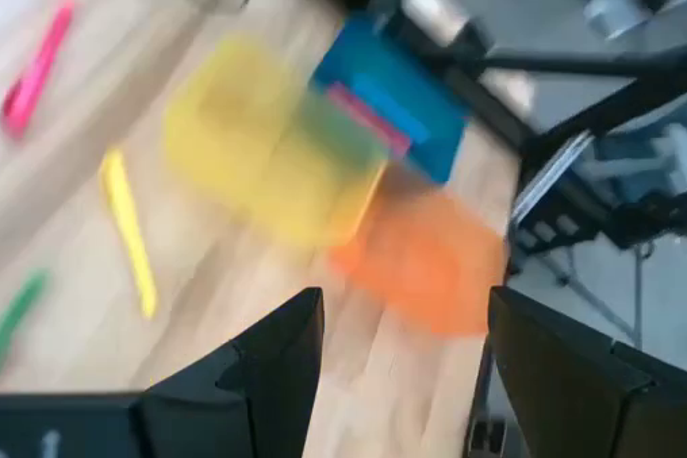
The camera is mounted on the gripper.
For a student exercise: find the displacement, in the gripper frame, from the fingertips to the green marker at (2,330). Answer in m. No need to be exact. Reply in plain English.
0.26 meters to the left, 0.11 meters down and 0.15 meters forward in the gripper frame.
